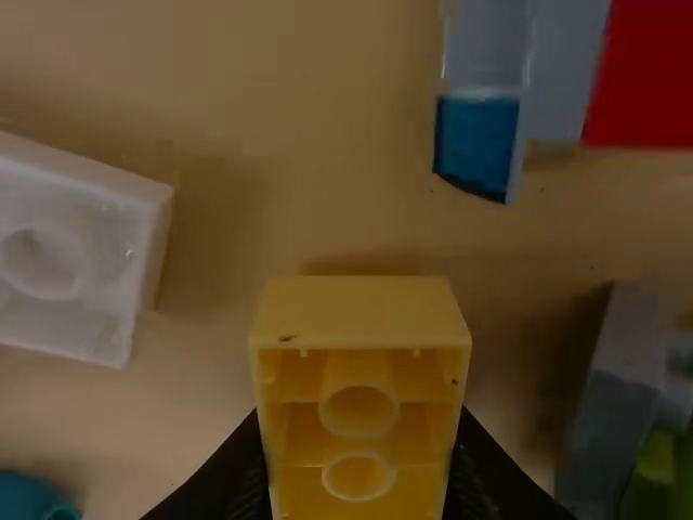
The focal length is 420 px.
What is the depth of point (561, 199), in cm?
7.9
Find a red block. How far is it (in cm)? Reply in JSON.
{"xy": [650, 75], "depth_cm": 5.2}
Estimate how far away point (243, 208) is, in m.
0.077
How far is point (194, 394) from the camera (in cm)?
9.5
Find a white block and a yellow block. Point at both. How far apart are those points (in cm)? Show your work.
White block: pixel (76, 255), depth: about 6.8 cm
Yellow block: pixel (357, 313), depth: about 6.6 cm
Difference in the image plane: about 4.6 cm
Depth difference = 6.8 - 6.6 = 0.2 cm
Straight-line distance = sqrt(difference in the image plane^2 + depth difference^2) = sqrt(4.6^2 + 0.2^2) = 4.6 cm
